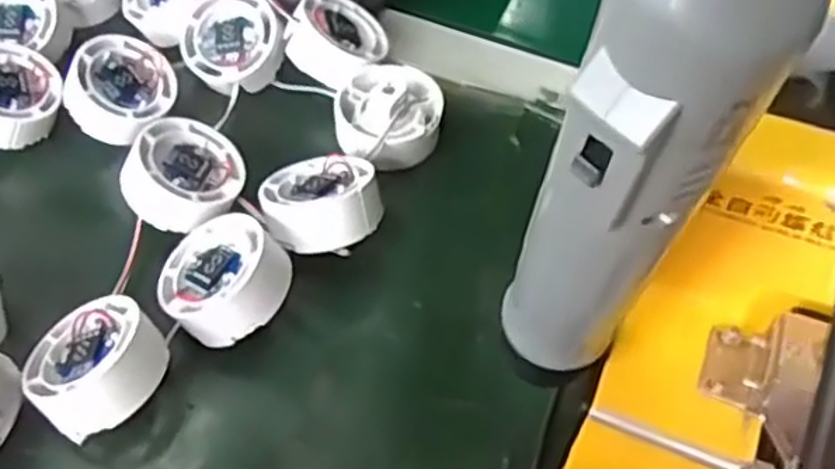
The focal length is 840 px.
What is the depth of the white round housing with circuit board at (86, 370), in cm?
34.5
